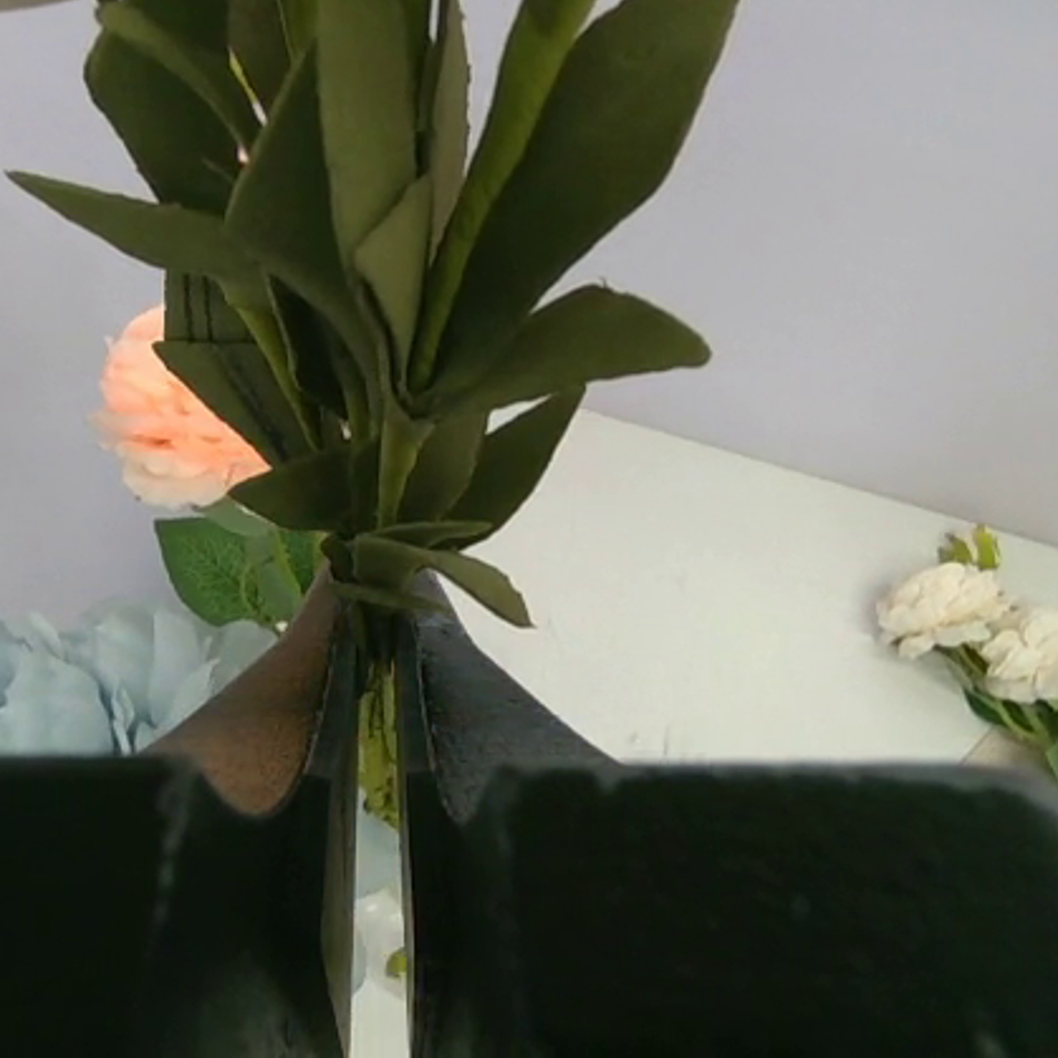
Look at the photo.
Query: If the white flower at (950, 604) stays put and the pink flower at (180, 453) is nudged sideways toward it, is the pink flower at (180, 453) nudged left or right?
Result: right
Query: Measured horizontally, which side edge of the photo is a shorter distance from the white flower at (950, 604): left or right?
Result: right
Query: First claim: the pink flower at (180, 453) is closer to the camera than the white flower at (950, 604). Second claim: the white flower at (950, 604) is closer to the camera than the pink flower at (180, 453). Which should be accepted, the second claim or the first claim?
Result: the first claim
